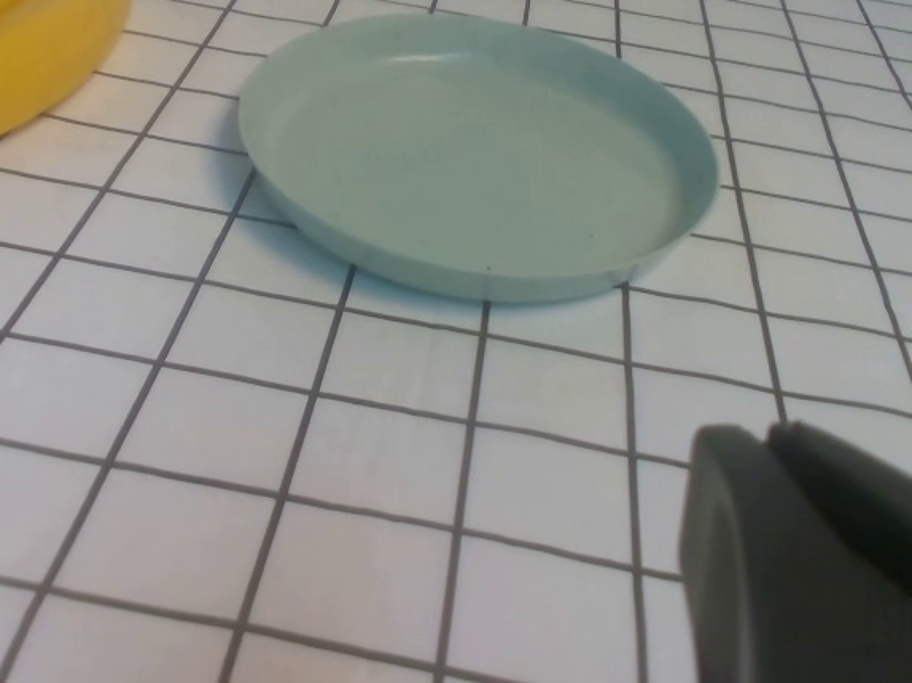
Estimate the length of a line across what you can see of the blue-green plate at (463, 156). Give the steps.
Physical span ≈ 18.7 cm
Edges: (238, 111), (710, 206)
Apparent span = √((710 - 238)² + (206 - 111)²) = 481 px
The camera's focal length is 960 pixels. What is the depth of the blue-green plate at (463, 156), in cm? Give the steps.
Distance from the camera = focal length × physical span / apparent span = 960 × 18.7 / 481 = 37.3 cm
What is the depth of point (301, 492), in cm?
27.5
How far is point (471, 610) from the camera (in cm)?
25.0
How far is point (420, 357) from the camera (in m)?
0.323
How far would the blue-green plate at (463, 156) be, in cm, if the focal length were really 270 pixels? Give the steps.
Distance from the camera = focal length × physical span / apparent span = 270 × 18.7 / 481 = 10.5 cm
